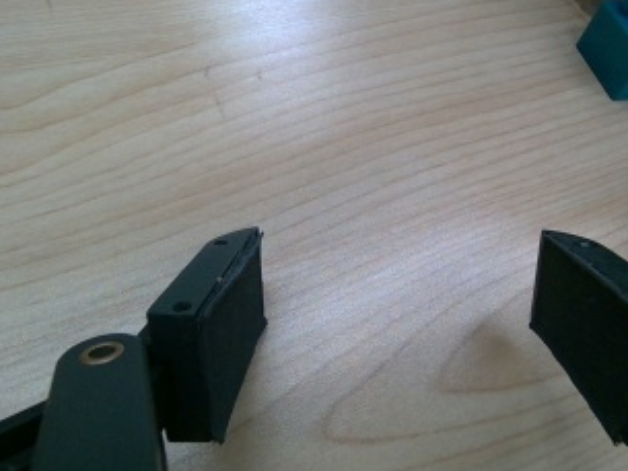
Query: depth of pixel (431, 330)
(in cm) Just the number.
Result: 10.7
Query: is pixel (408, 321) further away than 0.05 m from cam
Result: Yes
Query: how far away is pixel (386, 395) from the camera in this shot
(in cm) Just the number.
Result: 9.9
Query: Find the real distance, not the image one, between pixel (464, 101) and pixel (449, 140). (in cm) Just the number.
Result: 2.0
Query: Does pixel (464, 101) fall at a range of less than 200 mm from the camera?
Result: Yes
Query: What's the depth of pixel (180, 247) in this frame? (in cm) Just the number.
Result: 11.7
